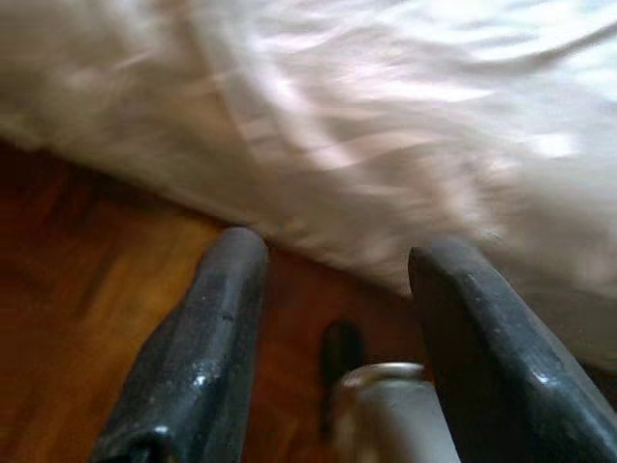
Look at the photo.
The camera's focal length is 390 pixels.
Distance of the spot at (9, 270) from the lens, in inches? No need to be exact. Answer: 35 inches
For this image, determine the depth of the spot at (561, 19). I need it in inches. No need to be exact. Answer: 12 inches
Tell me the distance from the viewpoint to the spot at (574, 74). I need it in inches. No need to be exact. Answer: 12 inches
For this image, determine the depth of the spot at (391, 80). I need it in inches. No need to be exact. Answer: 12 inches
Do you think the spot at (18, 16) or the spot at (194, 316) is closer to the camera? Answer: the spot at (194, 316)
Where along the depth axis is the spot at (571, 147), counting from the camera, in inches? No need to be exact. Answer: 11 inches
